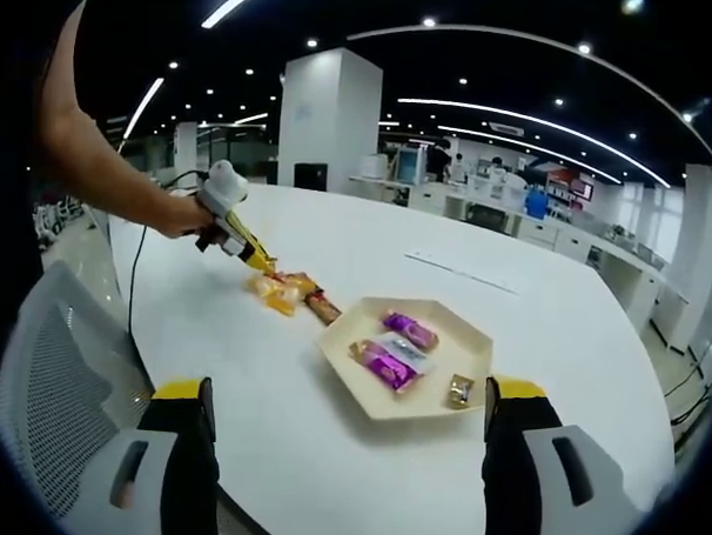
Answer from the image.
The desk near x=368, y=477 is at a depth of 14.9 cm.
In this image, the depth of the spot at pixel x=368, y=261 is roughly 56.1 cm.
In camera coordinates, the spot at pixel x=294, y=387 has a depth of 23.5 cm.
